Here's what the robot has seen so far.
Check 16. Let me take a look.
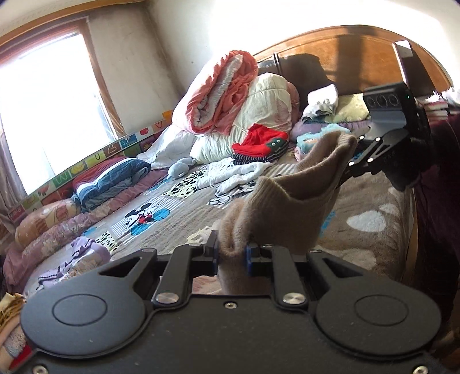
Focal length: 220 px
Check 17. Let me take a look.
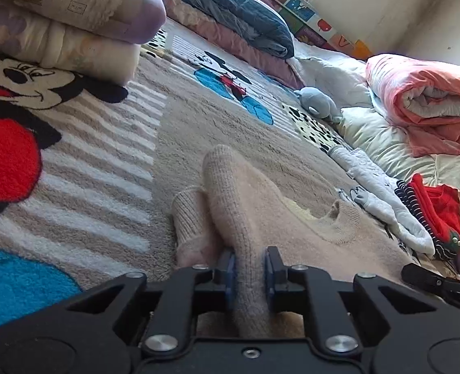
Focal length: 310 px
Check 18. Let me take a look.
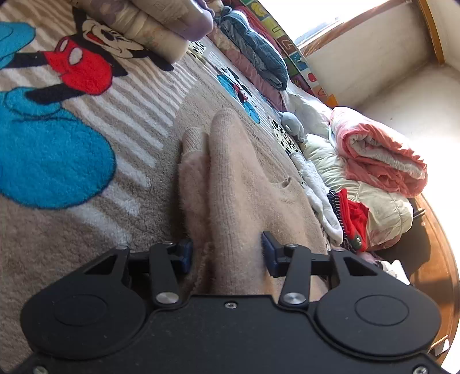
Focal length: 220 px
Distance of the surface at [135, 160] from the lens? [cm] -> About 14.6 cm.
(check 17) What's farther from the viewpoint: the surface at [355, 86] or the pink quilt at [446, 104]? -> The surface at [355, 86].
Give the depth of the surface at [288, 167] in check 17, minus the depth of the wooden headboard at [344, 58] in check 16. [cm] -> -44.9 cm.
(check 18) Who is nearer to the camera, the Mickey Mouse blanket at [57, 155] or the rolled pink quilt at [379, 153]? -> The Mickey Mouse blanket.
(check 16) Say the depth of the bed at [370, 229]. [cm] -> About 32.7 cm.
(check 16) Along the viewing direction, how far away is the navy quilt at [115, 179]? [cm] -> About 125.9 cm.
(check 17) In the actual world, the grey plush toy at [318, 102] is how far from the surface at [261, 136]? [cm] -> About 59.9 cm.
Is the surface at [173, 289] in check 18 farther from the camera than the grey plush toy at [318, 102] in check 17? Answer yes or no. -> No.
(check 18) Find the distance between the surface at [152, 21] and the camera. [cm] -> About 22.9 cm.
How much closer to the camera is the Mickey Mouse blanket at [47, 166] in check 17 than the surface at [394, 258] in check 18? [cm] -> 64.9 cm.
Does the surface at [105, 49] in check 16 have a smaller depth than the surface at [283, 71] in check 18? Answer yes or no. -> No.
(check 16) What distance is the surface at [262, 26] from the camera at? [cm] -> About 113.6 cm.
